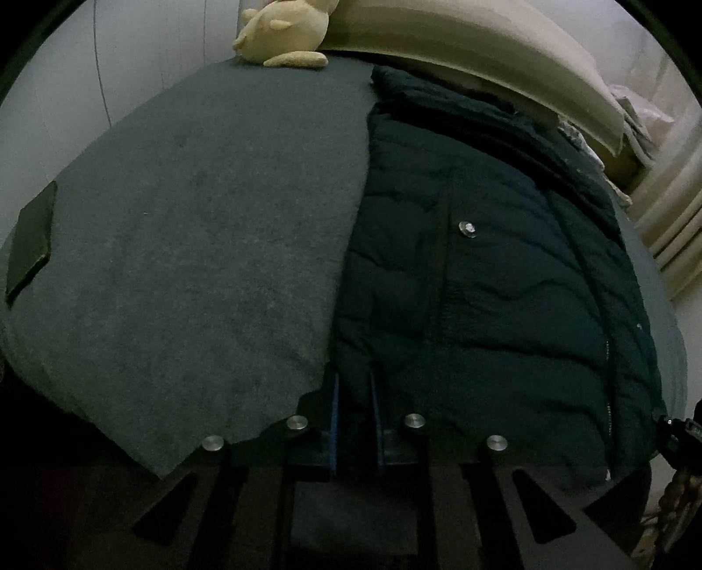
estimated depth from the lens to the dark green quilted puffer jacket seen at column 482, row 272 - 16.4 centimetres
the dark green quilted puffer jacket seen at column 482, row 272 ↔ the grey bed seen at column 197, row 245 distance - 18.7 centimetres
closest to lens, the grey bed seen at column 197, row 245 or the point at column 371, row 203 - the grey bed seen at column 197, row 245
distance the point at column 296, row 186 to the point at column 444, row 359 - 15.8 centimetres
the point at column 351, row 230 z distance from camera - 17.7 centimetres
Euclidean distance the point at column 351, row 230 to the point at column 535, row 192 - 24.0 centimetres
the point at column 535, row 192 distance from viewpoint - 24.1 centimetres
